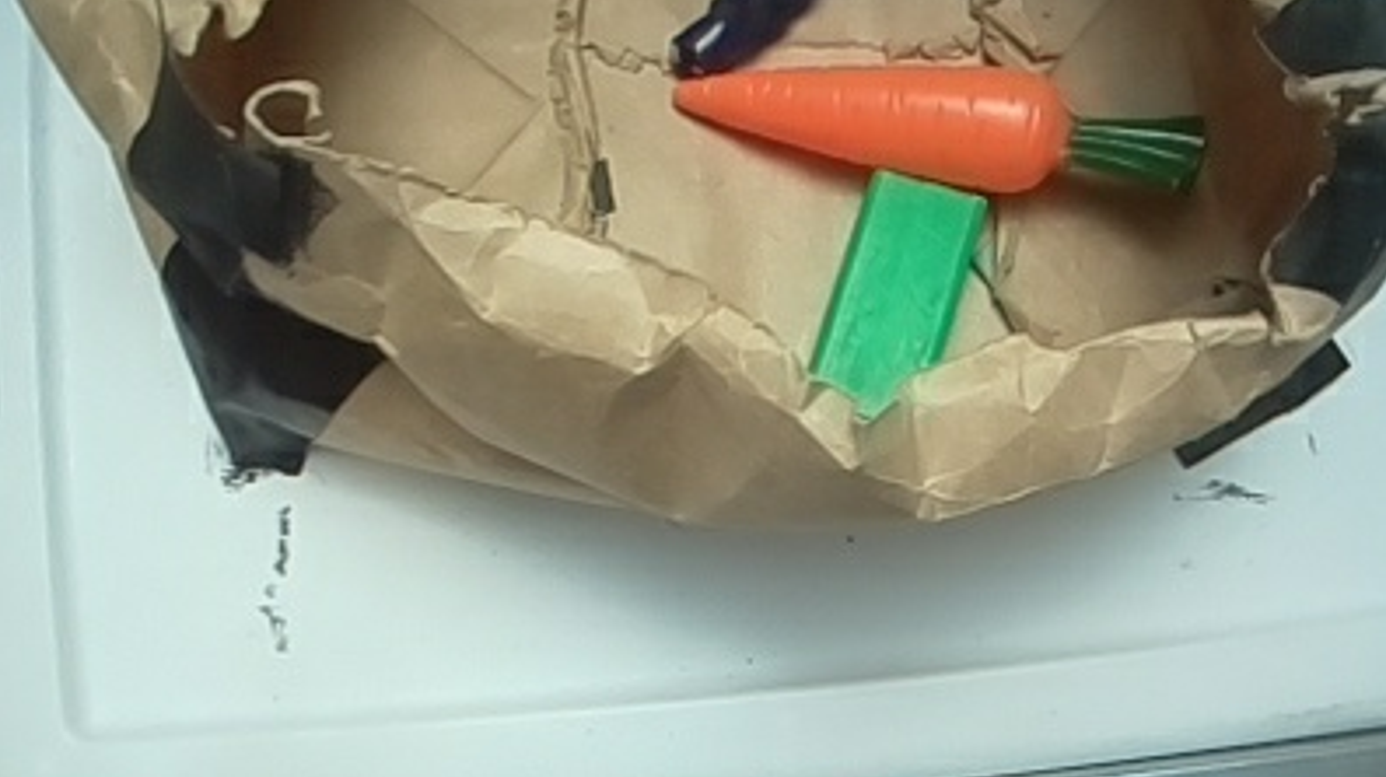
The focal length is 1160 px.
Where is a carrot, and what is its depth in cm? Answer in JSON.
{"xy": [967, 127], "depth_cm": 28.2}
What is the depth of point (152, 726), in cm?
29.8
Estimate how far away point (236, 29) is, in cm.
21.7
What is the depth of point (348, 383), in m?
0.234
